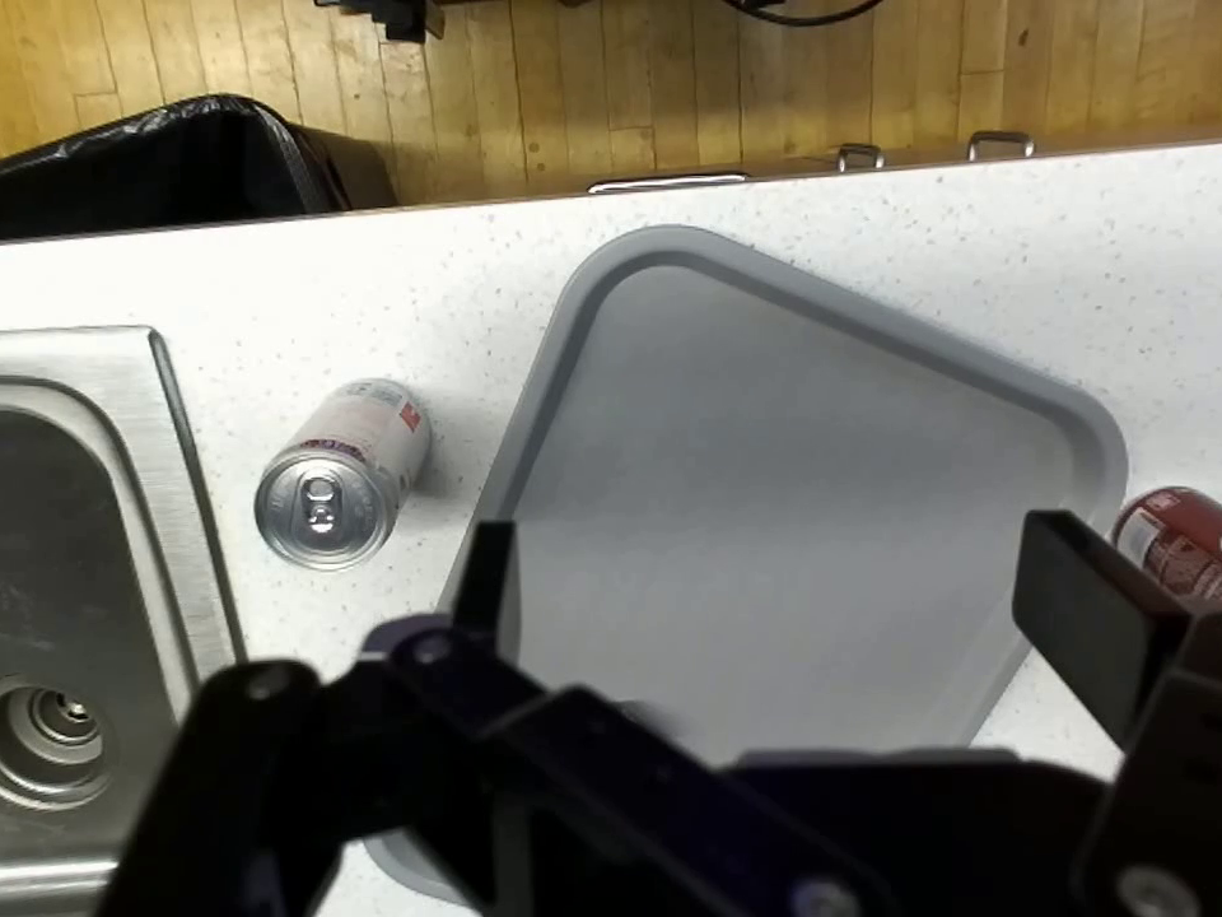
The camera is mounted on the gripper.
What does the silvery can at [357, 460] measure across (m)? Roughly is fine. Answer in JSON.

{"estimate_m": 0.05}

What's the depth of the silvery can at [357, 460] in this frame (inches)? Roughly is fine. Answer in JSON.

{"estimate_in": 15}

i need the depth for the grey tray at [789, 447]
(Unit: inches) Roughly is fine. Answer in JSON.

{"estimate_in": 19}

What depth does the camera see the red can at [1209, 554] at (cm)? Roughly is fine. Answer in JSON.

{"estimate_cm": 43}

